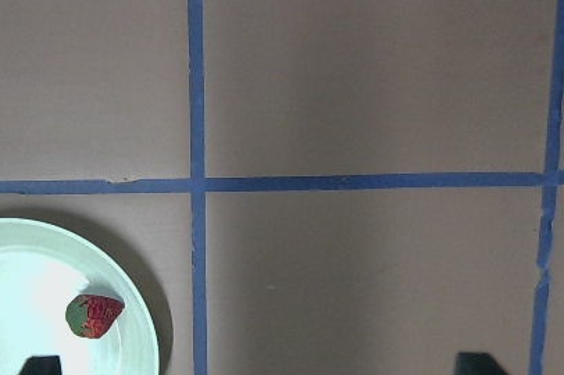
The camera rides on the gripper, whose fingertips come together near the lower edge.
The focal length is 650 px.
the mint-green plate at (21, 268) depth along approach from fingertips:
11.2 inches
